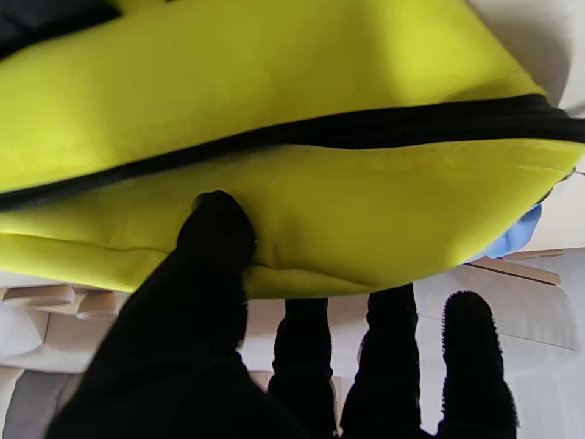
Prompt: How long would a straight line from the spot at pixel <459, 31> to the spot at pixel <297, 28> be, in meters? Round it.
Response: That's roughly 0.05 meters.

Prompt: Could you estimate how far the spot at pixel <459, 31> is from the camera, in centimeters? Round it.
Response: Depth: 10 centimeters.

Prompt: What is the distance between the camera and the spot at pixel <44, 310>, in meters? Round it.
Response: Somewhere near 0.86 meters.

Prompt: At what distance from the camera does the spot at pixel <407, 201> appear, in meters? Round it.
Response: About 0.11 meters.

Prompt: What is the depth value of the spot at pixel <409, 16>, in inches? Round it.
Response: Depth: 4 inches.

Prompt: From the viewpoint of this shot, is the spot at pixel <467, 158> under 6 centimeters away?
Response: No

